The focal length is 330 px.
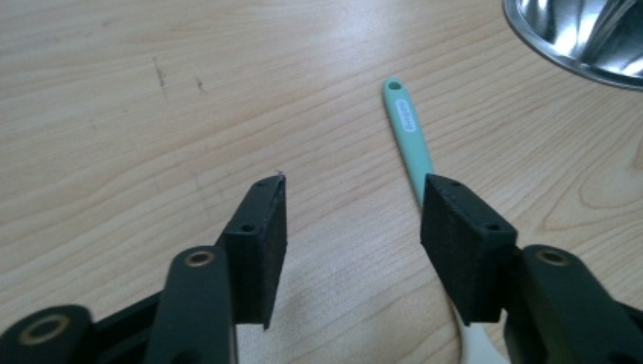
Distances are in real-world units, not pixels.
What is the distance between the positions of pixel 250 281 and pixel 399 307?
0.276 ft

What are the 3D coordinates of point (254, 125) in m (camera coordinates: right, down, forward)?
(-0.039, -0.032, 0.187)

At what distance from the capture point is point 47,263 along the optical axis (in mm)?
146

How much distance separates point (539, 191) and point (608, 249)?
0.123ft

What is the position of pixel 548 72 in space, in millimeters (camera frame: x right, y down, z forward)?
(147, -72, 212)

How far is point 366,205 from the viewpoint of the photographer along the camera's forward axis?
161 millimetres

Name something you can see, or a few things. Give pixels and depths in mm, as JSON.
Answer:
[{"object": "brush handle", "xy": [410, 137], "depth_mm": 174}, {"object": "small white label", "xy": [408, 116], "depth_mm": 182}]

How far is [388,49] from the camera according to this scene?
0.729 ft

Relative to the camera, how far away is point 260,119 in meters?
0.19

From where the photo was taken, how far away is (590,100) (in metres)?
0.20

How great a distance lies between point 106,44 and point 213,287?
0.24 meters

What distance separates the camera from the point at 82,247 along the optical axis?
5.89 inches

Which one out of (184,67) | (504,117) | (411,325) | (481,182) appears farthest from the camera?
(184,67)

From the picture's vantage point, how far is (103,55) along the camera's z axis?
0.714 ft

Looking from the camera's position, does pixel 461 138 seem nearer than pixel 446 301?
No

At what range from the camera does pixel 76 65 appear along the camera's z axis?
212mm

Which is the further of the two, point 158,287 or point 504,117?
point 504,117

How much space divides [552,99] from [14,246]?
297mm
